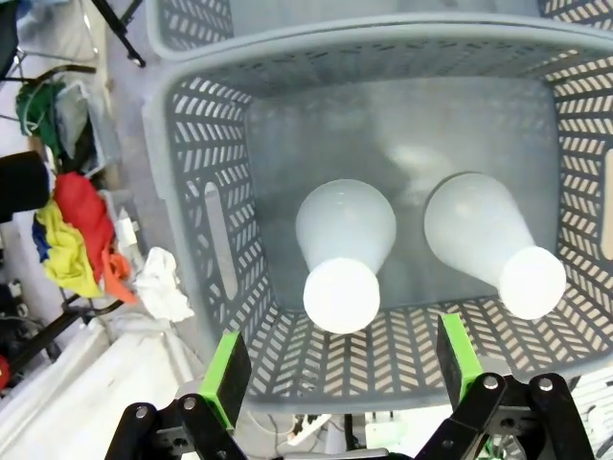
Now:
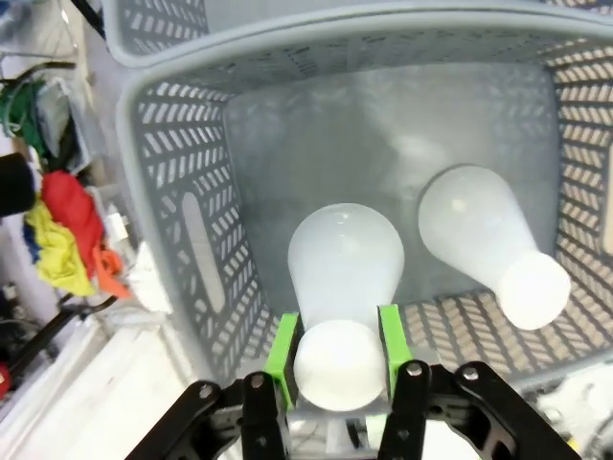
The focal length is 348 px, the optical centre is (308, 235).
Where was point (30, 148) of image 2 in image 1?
[46, 147]
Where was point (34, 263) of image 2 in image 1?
[41, 261]
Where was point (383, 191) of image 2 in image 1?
[391, 194]
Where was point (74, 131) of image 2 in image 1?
[91, 134]
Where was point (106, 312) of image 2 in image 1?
[111, 317]
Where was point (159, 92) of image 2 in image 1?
[191, 86]
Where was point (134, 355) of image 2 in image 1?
[136, 360]
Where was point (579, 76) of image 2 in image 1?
[576, 89]
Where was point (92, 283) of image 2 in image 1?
[99, 285]
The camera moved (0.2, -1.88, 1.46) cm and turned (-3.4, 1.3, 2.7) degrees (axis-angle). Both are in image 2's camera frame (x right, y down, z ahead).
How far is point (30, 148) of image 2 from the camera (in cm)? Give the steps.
In image 1: (46, 147)
Lens distortion: too large to triangulate
Estimated depth ≈ 104.1 cm
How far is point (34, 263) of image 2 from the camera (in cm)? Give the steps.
In image 1: (41, 261)
Lens distortion: too large to triangulate
Estimated depth ≈ 111.8 cm
